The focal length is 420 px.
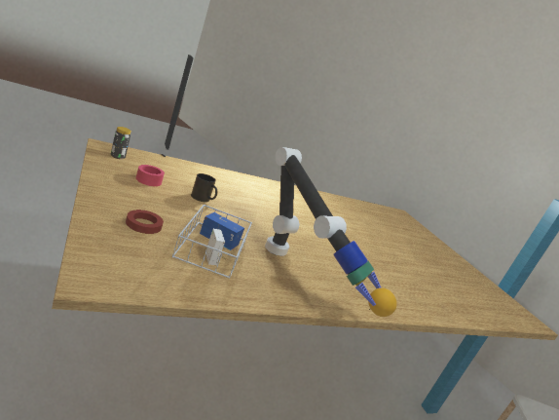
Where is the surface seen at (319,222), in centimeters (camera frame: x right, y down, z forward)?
(11.7, 3.7, 120.4)

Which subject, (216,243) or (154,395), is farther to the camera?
(154,395)

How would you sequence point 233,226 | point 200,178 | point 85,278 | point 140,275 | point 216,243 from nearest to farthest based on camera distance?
point 85,278, point 140,275, point 216,243, point 233,226, point 200,178

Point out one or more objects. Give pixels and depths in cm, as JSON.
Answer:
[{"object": "mug", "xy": [204, 188], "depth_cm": 166.3}, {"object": "box", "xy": [216, 245], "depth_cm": 125.7}, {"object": "jar", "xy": [121, 142], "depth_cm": 174.7}]

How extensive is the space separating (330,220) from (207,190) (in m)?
0.66

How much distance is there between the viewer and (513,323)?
5.561ft

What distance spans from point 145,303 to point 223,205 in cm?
76.1

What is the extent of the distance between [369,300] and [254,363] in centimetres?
131.8

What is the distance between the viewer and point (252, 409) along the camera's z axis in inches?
77.91

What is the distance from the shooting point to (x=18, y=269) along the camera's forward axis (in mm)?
2268

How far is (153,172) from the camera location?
1.72 m

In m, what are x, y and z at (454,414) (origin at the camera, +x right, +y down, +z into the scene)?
(1.033, 1.209, 2.460)

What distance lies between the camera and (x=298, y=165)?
1.42 metres

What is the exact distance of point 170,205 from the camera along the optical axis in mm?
1559

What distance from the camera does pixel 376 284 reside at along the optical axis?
1.22 m

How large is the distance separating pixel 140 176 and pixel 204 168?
0.47m

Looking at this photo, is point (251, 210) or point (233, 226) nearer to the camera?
point (233, 226)

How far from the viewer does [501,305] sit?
181.6 centimetres
